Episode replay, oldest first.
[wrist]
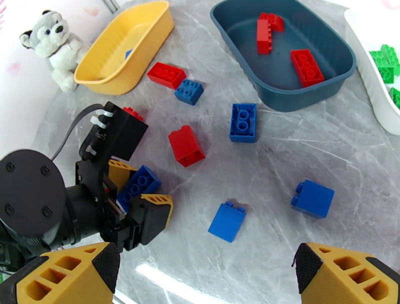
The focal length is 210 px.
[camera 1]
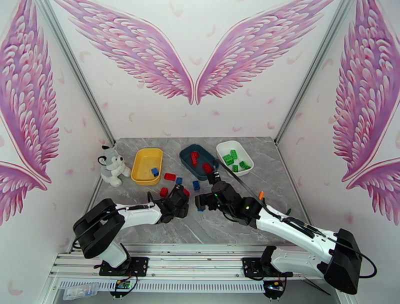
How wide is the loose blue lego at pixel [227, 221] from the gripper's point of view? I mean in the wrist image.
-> 3.3 cm.
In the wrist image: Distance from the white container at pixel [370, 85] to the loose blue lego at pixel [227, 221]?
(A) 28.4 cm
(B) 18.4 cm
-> (A) 28.4 cm
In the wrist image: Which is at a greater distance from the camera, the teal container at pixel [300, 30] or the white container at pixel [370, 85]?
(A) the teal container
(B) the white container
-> (A) the teal container
